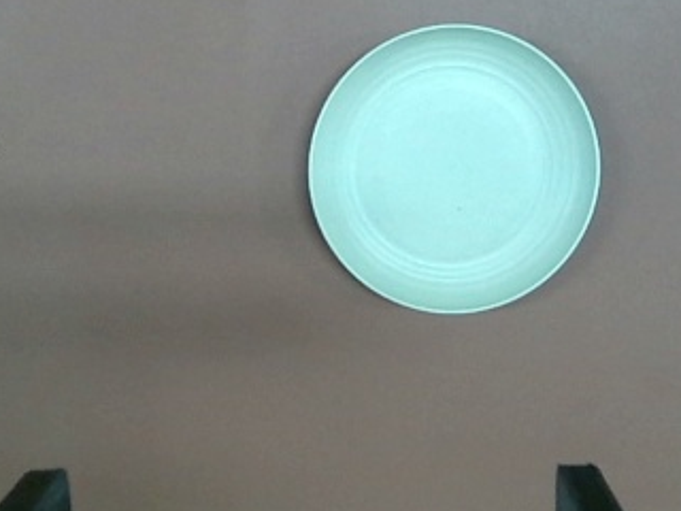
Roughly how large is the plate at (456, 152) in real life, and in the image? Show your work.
Real size ≈ 22.4 cm
Edges: (309, 168), (599, 168)
Apparent size = 599 - 309 = 290 px
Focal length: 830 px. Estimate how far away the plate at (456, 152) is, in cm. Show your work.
Depth = focal length · real size / apparent size = 830 · 22.4 / 290 = 64.1 cm
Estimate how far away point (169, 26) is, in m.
0.648
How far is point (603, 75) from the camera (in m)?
0.648
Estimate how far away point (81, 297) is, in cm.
67.7
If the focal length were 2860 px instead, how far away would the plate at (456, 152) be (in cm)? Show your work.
Depth = focal length · real size / apparent size = 2860 · 22.4 / 290 = 220.9 cm
